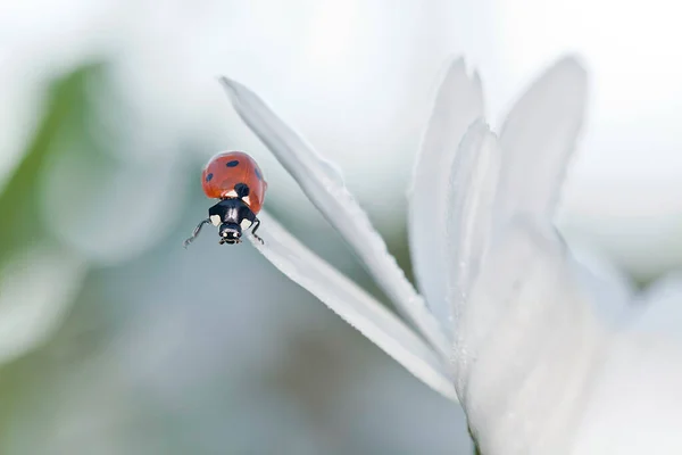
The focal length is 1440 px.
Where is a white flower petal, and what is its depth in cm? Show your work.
Pixel: (334, 207)
Opposite edges: (225, 77), (448, 353)
Apparent span = sqrt((448 - 225)^2 + (353 - 77)^2) = 355 px
True span ≈ 2.3 cm
Depth = focal length * true span / apparent span = 1440 * 2.3 / 355 = 9.3 cm
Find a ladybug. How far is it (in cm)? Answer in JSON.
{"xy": [232, 196], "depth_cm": 10.7}
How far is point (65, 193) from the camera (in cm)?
13.6
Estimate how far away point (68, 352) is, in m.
0.138
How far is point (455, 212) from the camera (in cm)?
8.9
